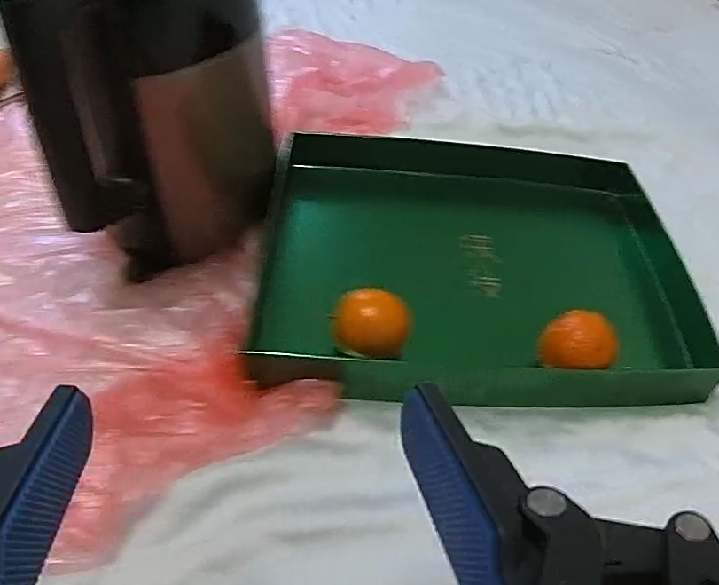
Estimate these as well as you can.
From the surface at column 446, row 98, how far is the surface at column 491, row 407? Around 34.4 centimeters, point to point.
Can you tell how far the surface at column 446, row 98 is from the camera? It's 52.2 centimeters away.
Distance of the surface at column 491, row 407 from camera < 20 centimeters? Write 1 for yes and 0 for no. 0
